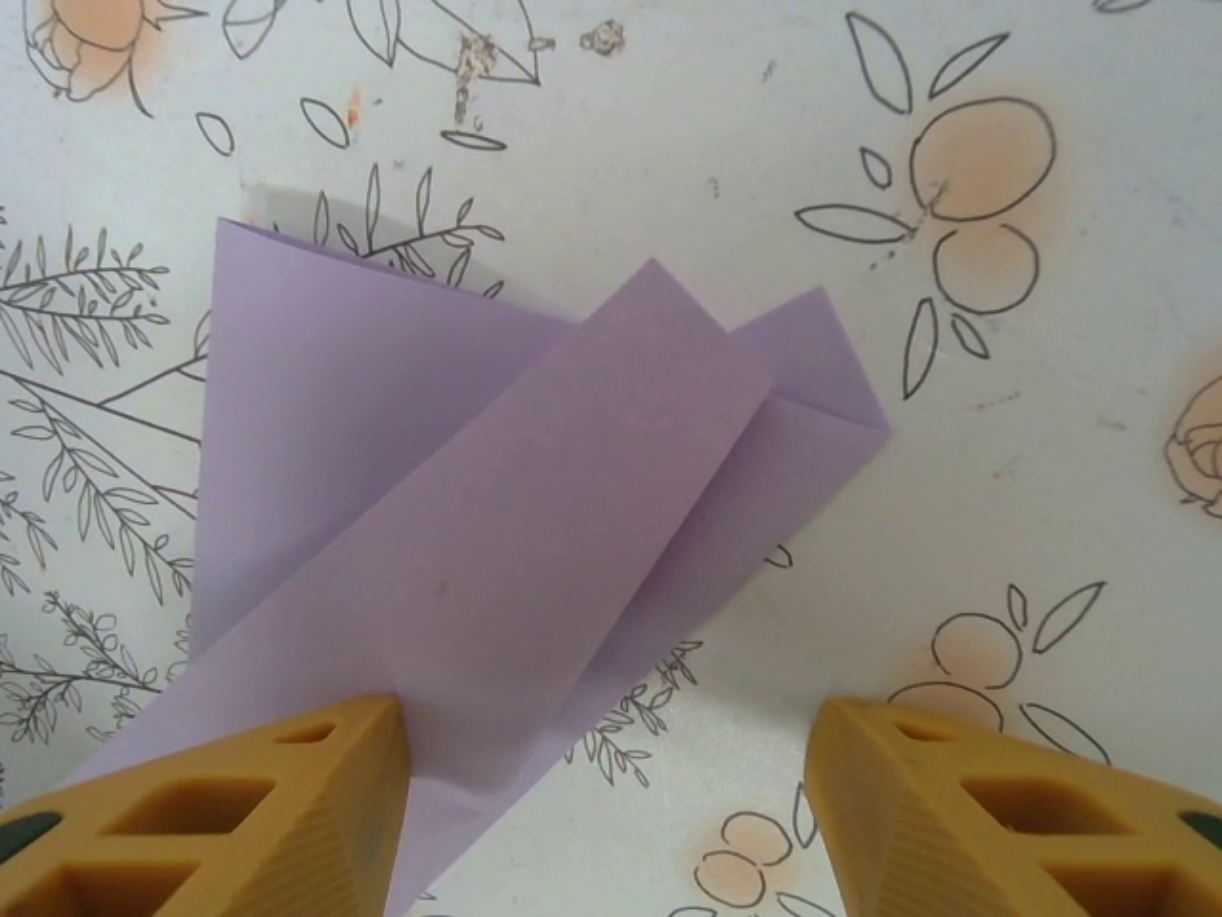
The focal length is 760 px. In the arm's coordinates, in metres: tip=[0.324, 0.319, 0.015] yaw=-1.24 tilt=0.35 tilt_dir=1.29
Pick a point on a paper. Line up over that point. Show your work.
Paper: at (646, 381)
Going straight down, the gripper lands at: (627, 711)
Gap right in the picture ≈ 0.005 m
Gap up in the picture ≈ 0.045 m
Picture right, in the arm's axes = (cos(yaw), sin(yaw)) = (cos(-1.24), sin(-1.24)) = (0.325, -0.946)
Picture up, in the arm's axes = (-sin(yaw), cos(yaw)) = (0.946, 0.325)
Move = gap right * picture right + gap up * picture up = 0.005 * (0.325, -0.946) + 0.045 * (0.946, 0.325) = (0.044, 0.010) m
Goal = tip + move = (0.324, 0.319) + (0.044, 0.010) = (0.368, 0.329) m
Length of the move = sqrt(0.044^2 + 0.010^2) = 0.045 m
Lined up before the move (within 0.02 m)? 0.045 >= 0.02, so no
